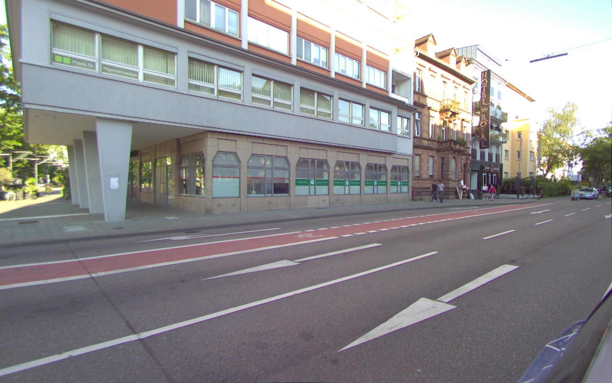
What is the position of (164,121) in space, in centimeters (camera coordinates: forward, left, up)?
(1390, 604, 280)

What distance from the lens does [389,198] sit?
25859 mm

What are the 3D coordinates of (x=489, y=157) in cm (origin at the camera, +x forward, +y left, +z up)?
(4036, -2387, 377)

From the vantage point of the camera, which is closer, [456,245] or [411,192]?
[456,245]

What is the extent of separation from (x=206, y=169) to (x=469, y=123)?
106 feet

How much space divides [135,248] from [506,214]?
1719cm

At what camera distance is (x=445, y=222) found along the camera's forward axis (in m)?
13.1

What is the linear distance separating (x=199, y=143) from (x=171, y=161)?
3499 millimetres

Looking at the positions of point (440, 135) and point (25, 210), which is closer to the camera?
point (25, 210)

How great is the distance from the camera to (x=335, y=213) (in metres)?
16.9

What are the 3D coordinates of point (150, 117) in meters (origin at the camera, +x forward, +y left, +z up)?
(13.51, 6.45, 2.87)

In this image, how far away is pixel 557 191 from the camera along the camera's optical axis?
43819 mm

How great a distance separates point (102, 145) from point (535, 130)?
181ft

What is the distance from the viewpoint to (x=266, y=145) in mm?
17918

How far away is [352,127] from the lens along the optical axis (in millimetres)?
22112

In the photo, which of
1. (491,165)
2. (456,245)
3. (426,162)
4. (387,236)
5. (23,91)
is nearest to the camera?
(456,245)

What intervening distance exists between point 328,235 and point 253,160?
8.82 m

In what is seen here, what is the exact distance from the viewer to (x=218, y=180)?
16.0m

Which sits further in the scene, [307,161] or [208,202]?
[307,161]

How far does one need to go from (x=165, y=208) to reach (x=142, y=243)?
31.4 ft

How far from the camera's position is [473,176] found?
38.7 metres

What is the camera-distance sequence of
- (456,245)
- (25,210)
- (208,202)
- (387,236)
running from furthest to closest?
(25,210)
(208,202)
(387,236)
(456,245)

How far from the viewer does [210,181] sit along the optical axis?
15646mm
